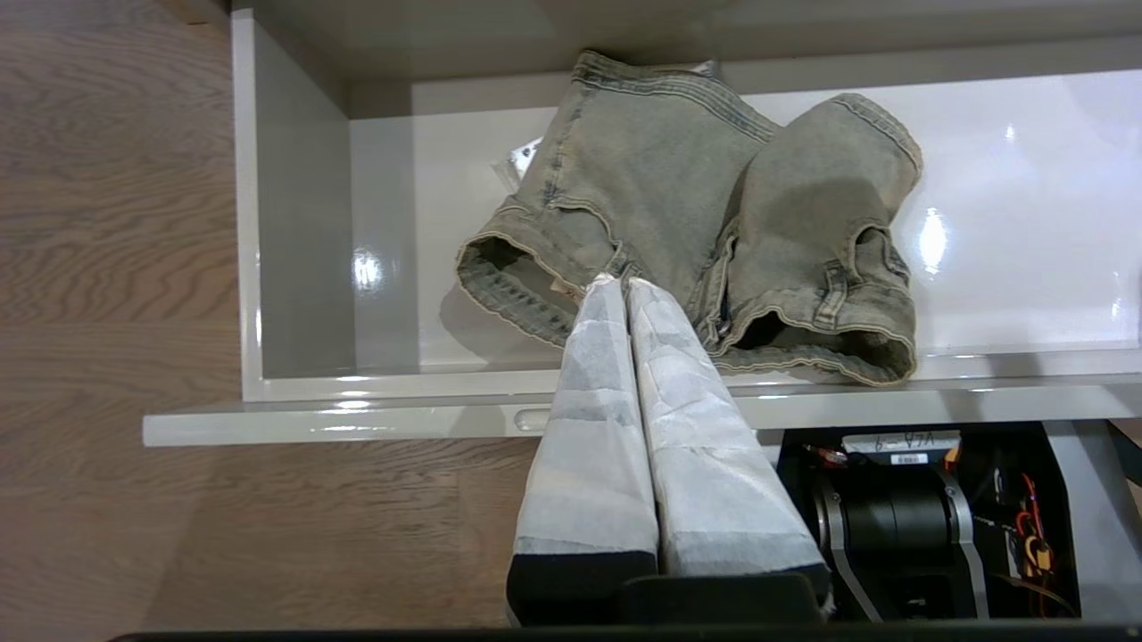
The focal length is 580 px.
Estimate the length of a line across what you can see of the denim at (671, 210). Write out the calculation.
Physical size ~ 26.5 cm
Edges: (515, 190), (893, 240)
Apparent size = sqrt((893 - 515)**2 + (240 - 190)**2) = 381 px
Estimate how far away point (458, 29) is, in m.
0.431
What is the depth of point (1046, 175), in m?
0.492
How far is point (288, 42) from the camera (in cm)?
41.0
